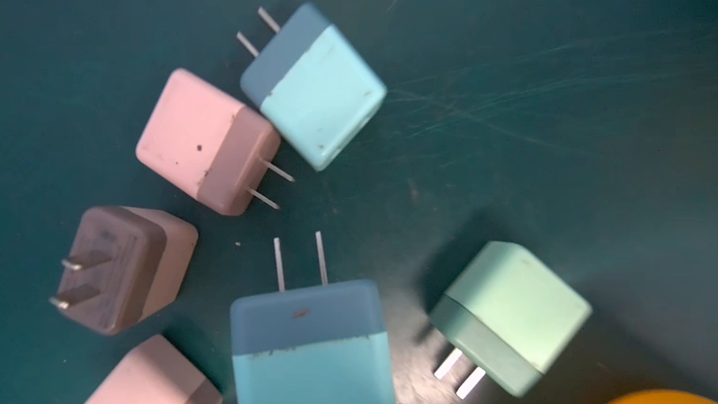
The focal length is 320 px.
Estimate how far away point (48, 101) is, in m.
0.153
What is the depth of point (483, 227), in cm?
14.6
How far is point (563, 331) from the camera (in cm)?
12.4
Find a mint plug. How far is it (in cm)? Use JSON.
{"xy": [513, 318], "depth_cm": 12.4}
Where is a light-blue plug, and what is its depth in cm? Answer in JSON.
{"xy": [316, 87], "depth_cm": 12.1}
